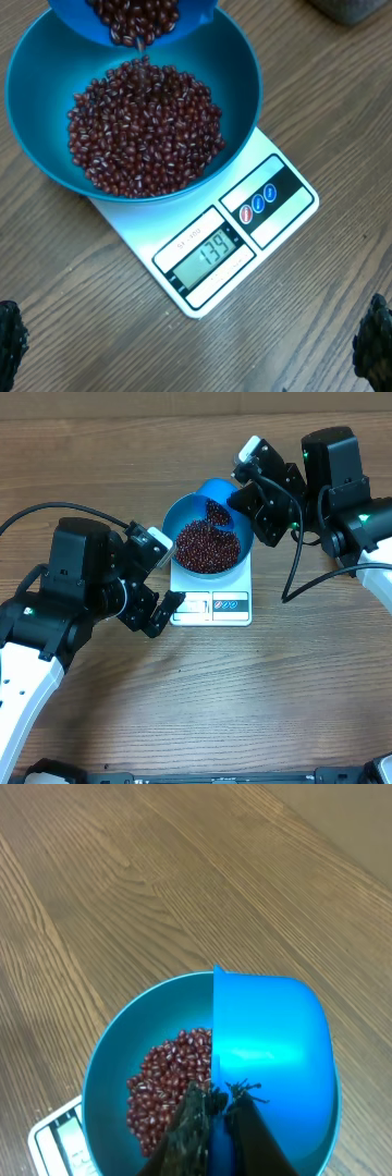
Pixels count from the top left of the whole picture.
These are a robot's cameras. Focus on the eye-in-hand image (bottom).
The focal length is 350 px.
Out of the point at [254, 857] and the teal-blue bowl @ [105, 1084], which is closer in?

The teal-blue bowl @ [105, 1084]

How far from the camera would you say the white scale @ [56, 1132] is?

Approximately 304 mm

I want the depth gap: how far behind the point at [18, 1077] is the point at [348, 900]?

Approximately 77 mm

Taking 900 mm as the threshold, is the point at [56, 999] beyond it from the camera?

No

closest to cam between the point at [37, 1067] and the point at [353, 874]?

The point at [37, 1067]

